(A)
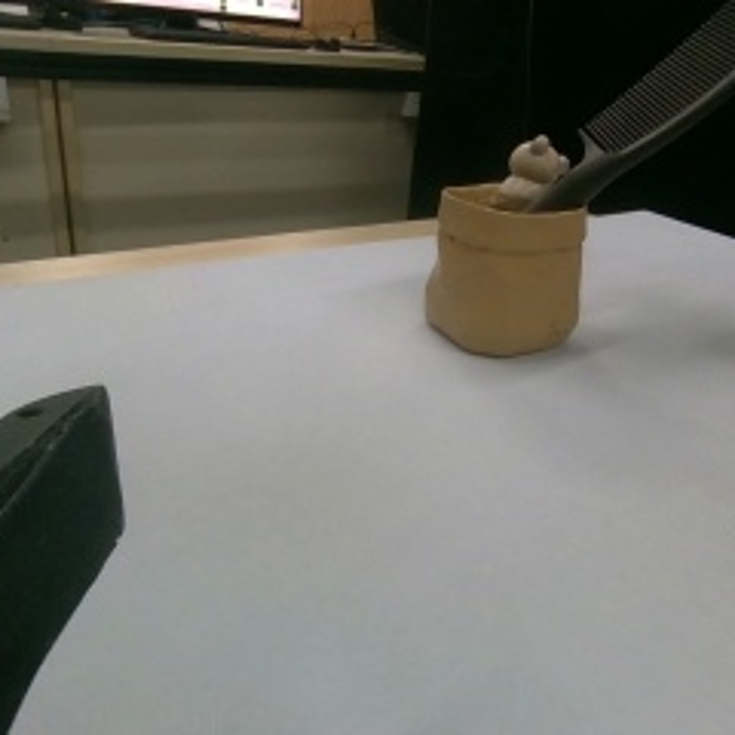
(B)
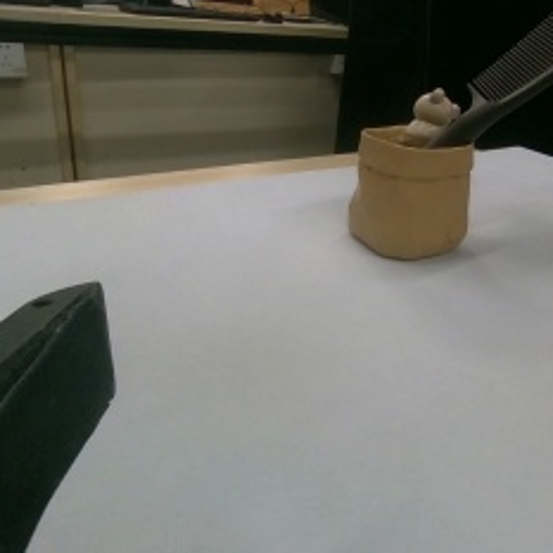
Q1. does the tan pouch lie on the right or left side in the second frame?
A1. Right.

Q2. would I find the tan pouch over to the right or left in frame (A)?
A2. Right.

